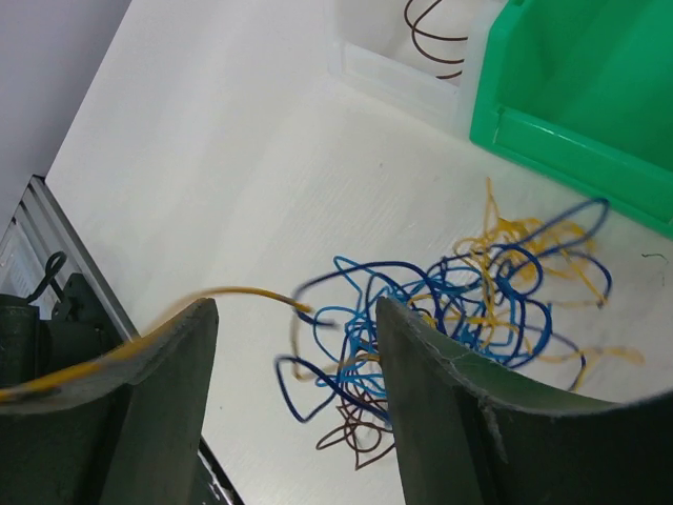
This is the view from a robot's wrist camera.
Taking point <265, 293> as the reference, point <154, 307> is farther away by 7cm.
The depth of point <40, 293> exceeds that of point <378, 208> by 21cm.
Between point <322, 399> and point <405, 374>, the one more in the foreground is point <405, 374>.
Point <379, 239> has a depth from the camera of 32cm.
